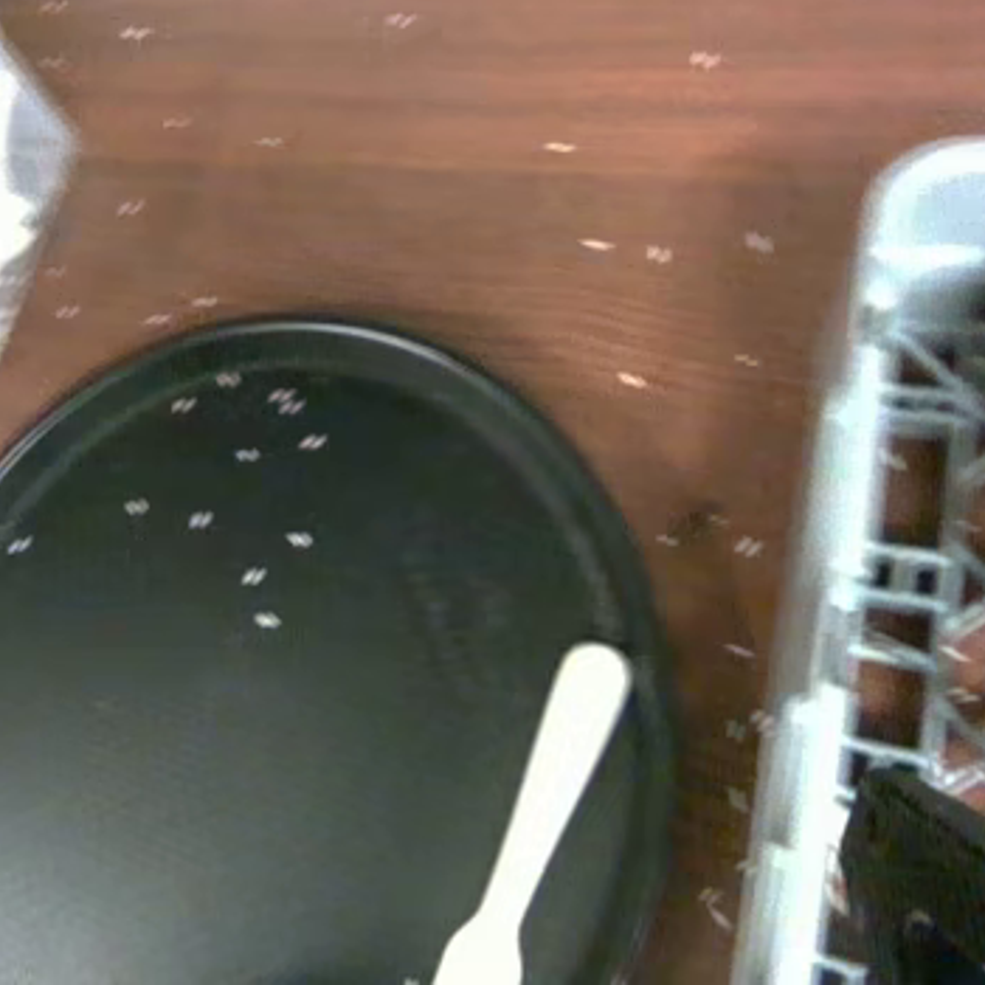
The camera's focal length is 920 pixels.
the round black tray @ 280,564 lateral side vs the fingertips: left
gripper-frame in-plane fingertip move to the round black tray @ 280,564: 5.0 centimeters left, 13.0 centimeters down
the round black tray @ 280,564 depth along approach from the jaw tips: 27.7 centimeters
